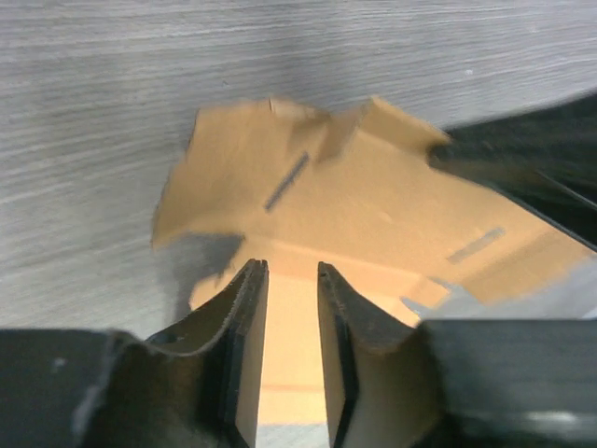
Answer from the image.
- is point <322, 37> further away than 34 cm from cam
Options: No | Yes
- No
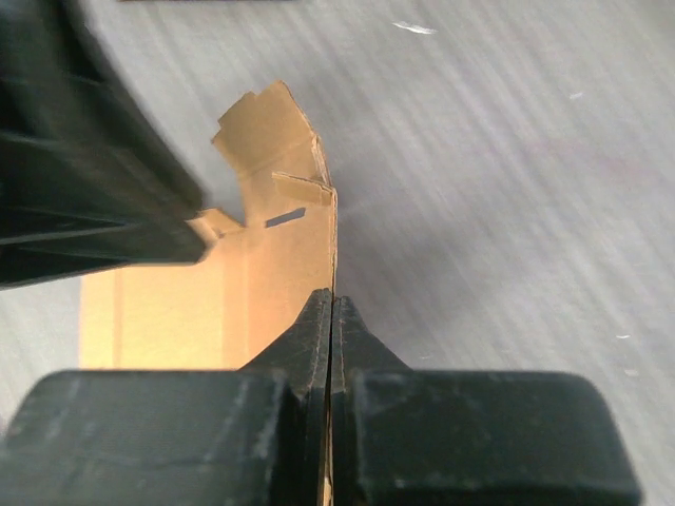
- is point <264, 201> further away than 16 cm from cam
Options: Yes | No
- Yes
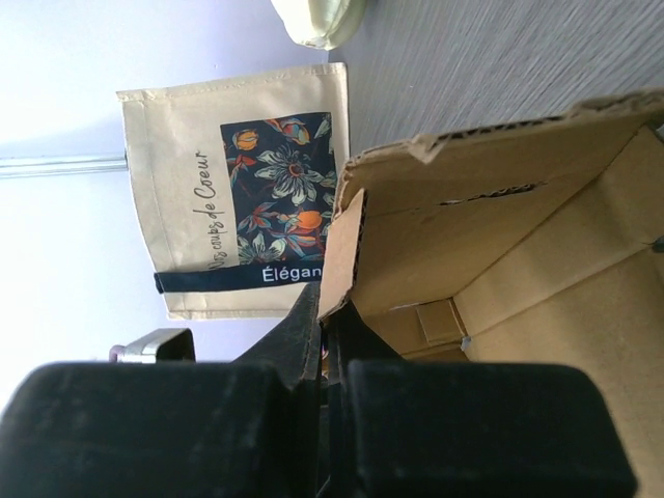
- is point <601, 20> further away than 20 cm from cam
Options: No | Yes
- No
